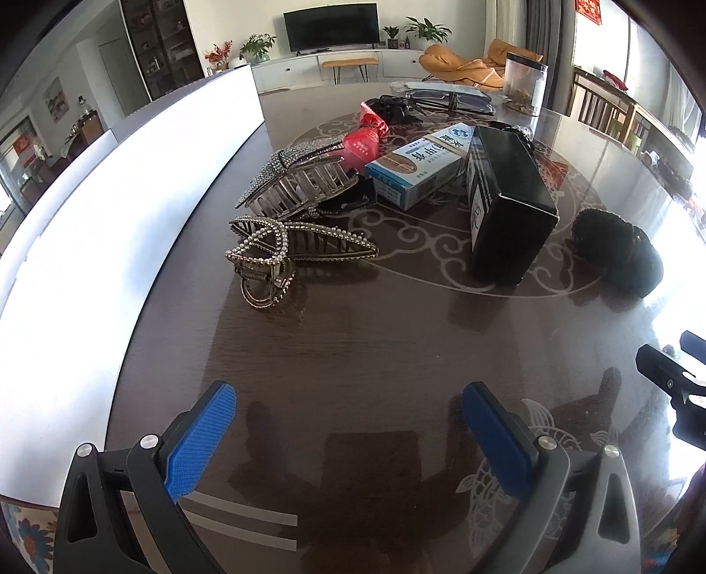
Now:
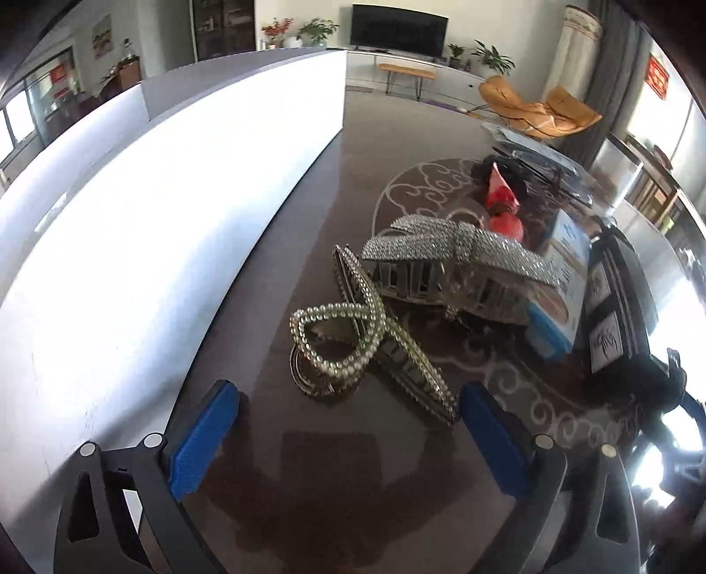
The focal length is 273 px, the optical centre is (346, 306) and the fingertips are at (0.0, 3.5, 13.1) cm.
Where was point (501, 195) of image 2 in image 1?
[364, 120]
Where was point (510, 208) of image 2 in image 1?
[372, 126]
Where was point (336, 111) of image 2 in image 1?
[252, 111]
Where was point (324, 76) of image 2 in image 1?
[234, 92]
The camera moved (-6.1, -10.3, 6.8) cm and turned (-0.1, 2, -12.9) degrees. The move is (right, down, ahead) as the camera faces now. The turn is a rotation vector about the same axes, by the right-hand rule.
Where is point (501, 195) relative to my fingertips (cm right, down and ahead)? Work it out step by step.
In image 1: (364, 120)
Lens distortion: too large to triangulate
Depth ≈ 16.7 cm
Right of the camera ≈ 11.5 cm
Down from the camera ≈ -8.3 cm
Offset = (right, down, depth) - fingertips = (11.5, -8.3, 16.7) - (0.0, 3.5, 13.1) = (11.5, -11.8, 3.6) cm
Between the fingers? no
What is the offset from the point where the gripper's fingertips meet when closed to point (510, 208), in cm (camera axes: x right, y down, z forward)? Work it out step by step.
In image 1: (372, 126)
Lens distortion: too large to triangulate
Depth ≈ 16.0 cm
Right of the camera ≈ 11.7 cm
Down from the camera ≈ -7.0 cm
Offset = (right, down, depth) - fingertips = (11.7, -7.0, 16.0) - (0.0, 3.5, 13.1) = (11.7, -10.5, 2.9) cm
Between the fingers? no
